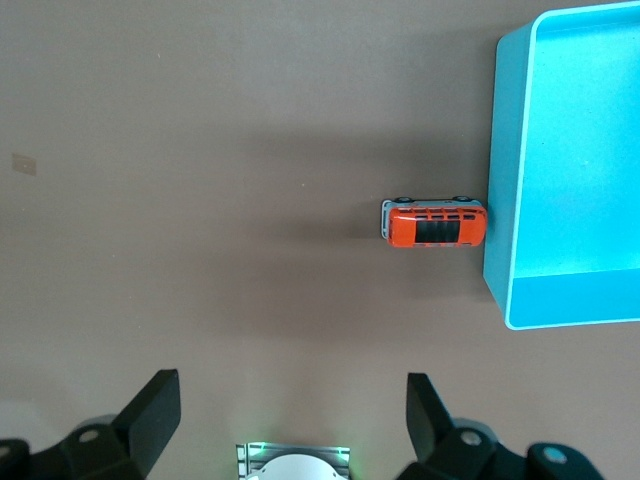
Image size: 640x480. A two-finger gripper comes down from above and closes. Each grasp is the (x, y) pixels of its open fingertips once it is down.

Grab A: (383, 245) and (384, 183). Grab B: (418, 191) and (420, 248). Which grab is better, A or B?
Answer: B

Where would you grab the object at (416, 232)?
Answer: [[424, 253], [433, 185]]

